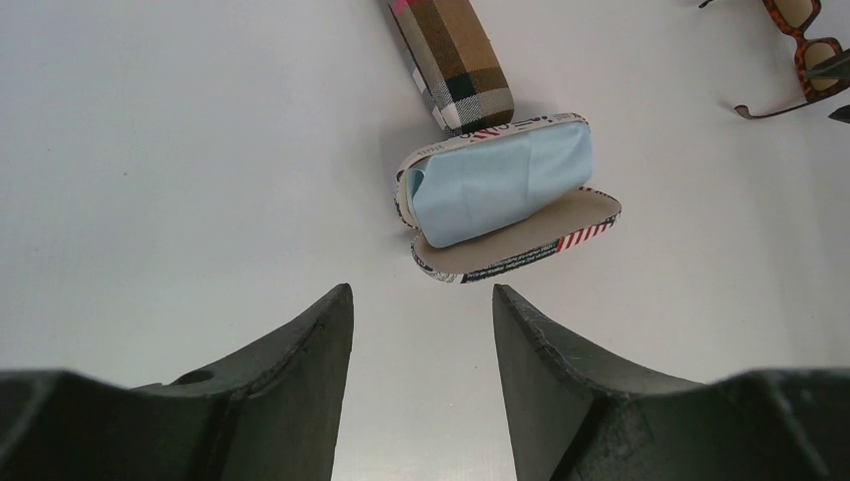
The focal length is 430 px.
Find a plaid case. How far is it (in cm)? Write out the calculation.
Position in the image: (441, 37)
Opposite edges: (412, 75), (488, 42)
Size in pixels = sqrt((488 - 412)**2 + (75 - 42)**2) = 83 px
True size ~ 6.1 cm
Distance = focal length * true size / size in pixels = 430 * 6.1 / 83 = 31.6 cm
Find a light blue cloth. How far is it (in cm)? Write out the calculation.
Position in the image: (479, 187)
Opposite edges: (410, 210), (591, 150)
Size in pixels = sqrt((591 - 410)**2 + (210 - 150)**2) = 191 px
True size ~ 14.2 cm
Distance = focal length * true size / size in pixels = 430 * 14.2 / 191 = 32.0 cm
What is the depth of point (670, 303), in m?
0.371
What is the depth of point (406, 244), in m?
0.305
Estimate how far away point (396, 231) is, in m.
0.305
